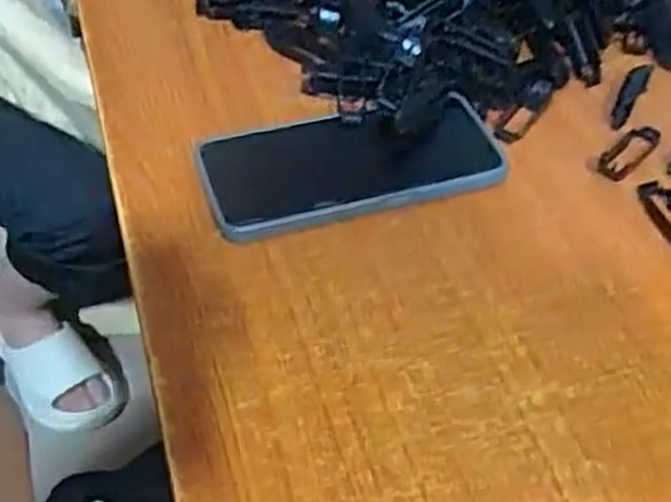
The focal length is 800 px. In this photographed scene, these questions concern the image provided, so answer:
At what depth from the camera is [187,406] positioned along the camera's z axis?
0.354 metres

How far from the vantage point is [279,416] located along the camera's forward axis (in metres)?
0.352

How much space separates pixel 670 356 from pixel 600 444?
0.220 feet

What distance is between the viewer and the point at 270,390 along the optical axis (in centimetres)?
36.2

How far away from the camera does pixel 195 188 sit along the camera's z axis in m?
0.447

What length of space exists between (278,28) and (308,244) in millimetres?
200

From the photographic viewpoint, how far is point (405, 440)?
34.6 centimetres

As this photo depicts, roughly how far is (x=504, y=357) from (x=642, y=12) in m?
0.305

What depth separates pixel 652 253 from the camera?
0.432m

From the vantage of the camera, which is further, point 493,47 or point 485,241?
point 493,47

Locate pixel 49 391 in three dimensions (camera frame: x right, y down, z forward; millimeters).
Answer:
(-363, 178, 996)

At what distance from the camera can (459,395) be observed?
1.193 ft

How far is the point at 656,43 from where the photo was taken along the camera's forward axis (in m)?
0.567

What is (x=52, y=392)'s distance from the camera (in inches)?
39.27

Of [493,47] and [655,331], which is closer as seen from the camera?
[655,331]

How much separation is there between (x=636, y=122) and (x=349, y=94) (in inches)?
6.92

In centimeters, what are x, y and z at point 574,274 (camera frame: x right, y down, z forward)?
(12.3, 1.3, 41.8)

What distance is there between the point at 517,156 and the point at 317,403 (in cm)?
20.7

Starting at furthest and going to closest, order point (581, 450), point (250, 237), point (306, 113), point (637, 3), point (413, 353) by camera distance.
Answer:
point (637, 3)
point (306, 113)
point (250, 237)
point (413, 353)
point (581, 450)

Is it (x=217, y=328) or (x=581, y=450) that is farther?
(x=217, y=328)

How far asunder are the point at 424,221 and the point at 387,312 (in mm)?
69

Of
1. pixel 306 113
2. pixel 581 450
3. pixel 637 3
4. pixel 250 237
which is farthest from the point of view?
pixel 637 3

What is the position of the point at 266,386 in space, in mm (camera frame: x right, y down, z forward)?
(-32, 63, 363)
